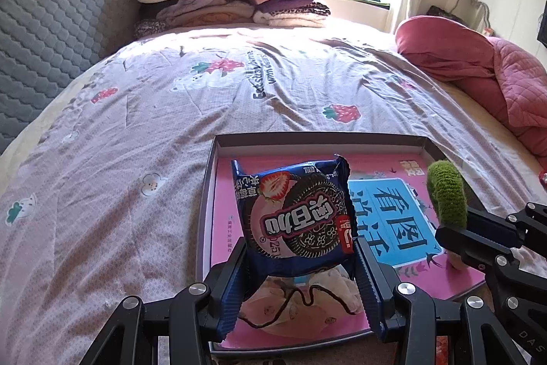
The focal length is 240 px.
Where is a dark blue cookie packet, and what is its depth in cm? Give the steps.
Pixel: (296, 211)
Endpoints: (290, 166), (304, 275)
Size in the image = sqrt((304 - 290)^2 + (275 - 166)^2) = 110 px
Physical size: about 5.1 cm
Distance from the camera = focal length * physical size / size in the image = 240 * 5.1 / 110 = 11.1 cm
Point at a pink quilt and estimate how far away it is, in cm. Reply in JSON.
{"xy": [493, 70], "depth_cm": 58.1}
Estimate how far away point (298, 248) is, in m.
0.102
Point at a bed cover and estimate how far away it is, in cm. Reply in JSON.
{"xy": [105, 187], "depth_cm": 20.6}
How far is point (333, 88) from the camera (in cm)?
45.3
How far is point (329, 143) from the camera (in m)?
0.301
